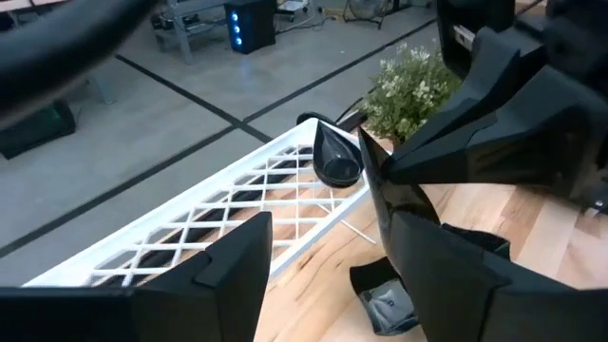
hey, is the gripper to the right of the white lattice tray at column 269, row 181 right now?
Yes.
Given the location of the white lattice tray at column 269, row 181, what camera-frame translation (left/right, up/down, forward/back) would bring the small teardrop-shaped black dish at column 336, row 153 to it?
2.7in to the left; 1.1in down; 0.6in forward.
